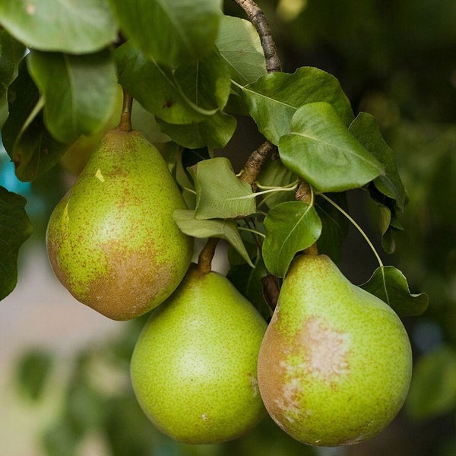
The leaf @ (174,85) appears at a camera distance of 533 mm.
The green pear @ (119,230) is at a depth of 557 mm.
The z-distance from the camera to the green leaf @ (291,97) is 584 mm.
